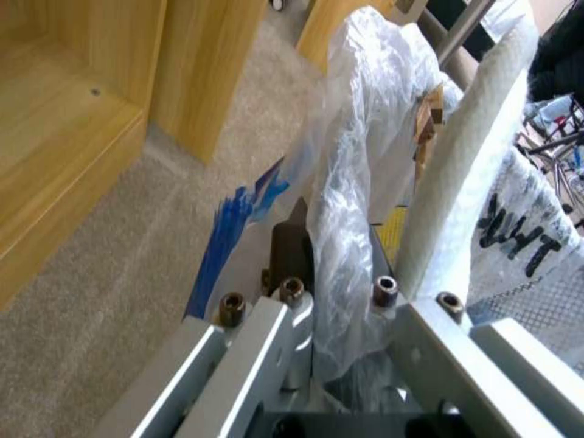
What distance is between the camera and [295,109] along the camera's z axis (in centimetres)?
100.8

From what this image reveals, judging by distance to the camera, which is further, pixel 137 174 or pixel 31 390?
pixel 137 174

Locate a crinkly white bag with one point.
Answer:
[359, 152]

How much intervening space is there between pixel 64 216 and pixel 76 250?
5.2 centimetres

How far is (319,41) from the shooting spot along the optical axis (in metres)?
1.137

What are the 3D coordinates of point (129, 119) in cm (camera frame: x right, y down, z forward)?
(-28.1, -13.4, 51.7)

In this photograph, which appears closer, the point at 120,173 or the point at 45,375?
the point at 45,375

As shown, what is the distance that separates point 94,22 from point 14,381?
396mm

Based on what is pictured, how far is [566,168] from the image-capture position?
7.620ft

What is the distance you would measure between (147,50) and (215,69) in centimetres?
11.7

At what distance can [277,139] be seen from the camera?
88.5 centimetres

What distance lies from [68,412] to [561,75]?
250.1cm

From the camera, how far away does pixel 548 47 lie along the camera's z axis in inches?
70.69

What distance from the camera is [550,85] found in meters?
1.801

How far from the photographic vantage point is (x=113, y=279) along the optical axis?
18.62 inches

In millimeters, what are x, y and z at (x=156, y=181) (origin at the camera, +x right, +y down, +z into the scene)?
(-267, -59, 590)

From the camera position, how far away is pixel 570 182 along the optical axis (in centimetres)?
227.8

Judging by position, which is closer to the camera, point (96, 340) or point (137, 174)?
point (96, 340)
